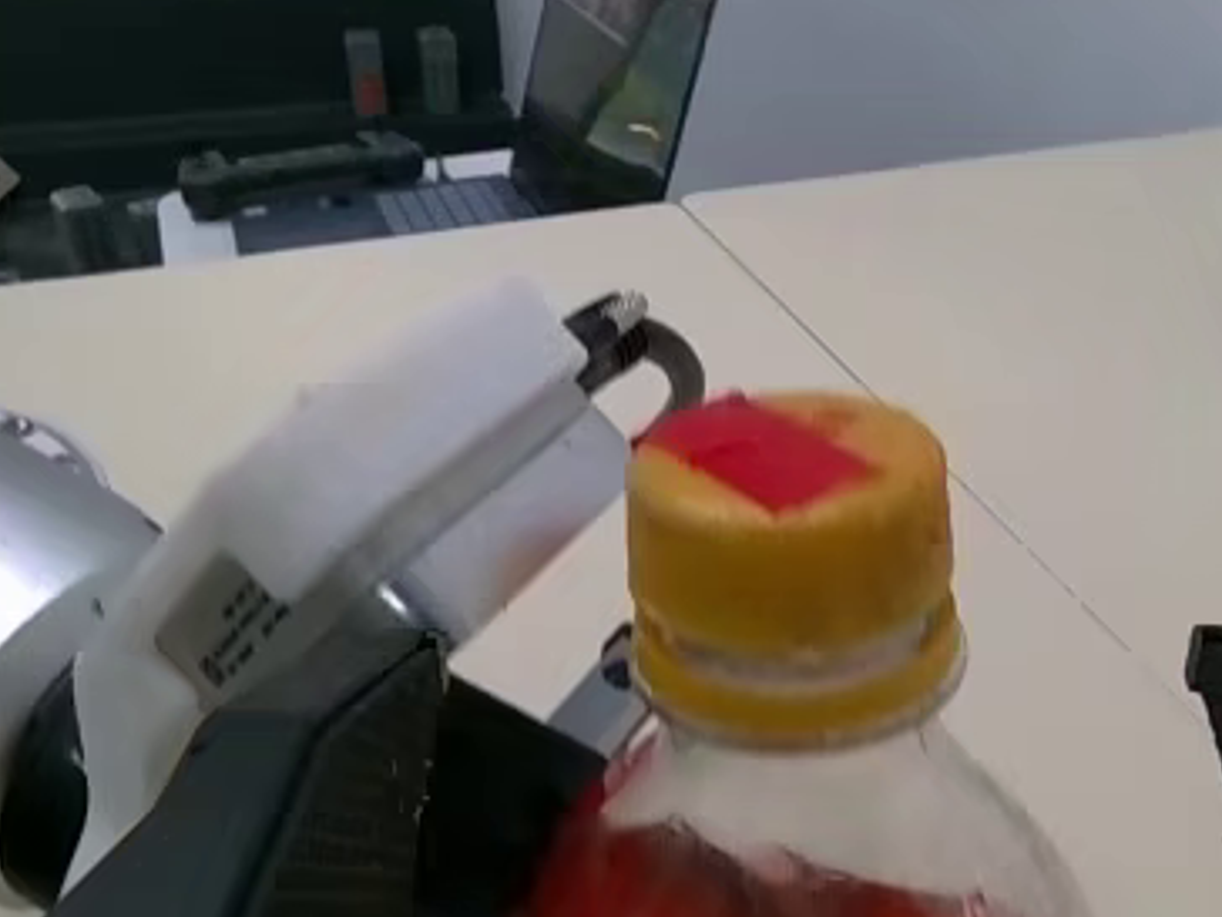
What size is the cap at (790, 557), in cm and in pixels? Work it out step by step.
True size ≈ 3.1 cm
Edges: (777, 393), (806, 748)
Size in the image = sqrt((806 - 777)^2 + (748 - 393)^2) = 356 px
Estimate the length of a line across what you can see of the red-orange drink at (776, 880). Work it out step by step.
True size ≈ 5.4 cm
Edges: (533, 898), (1062, 860)
Size in the image = sqrt((1062 - 533)^2 + (898 - 860)^2) = 530 px
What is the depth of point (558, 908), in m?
0.133
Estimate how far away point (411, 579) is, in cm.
11.7
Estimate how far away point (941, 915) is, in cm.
11.8
